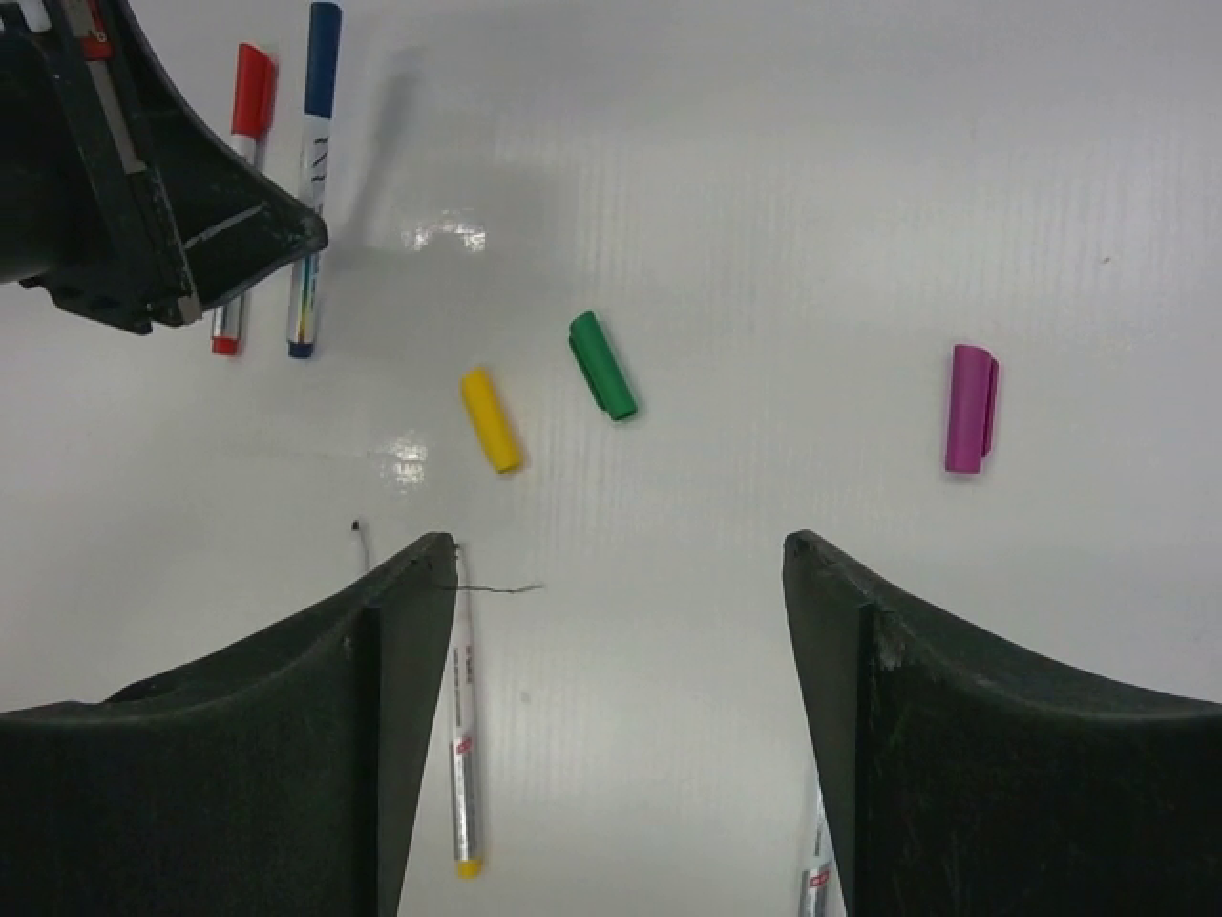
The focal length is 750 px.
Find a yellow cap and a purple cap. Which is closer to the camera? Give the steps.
Yellow cap: pixel (493, 430), depth ≈ 29.4 cm
Purple cap: pixel (974, 377), depth ≈ 24.3 cm
Compare the depths: 24.3 < 29.4
Closer to the camera: purple cap
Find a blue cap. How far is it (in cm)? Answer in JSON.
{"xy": [329, 58], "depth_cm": 30.1}
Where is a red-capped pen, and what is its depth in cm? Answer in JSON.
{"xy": [256, 67], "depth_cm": 33.6}
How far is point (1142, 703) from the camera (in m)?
0.064
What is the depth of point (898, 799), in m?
0.088
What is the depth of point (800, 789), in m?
0.263
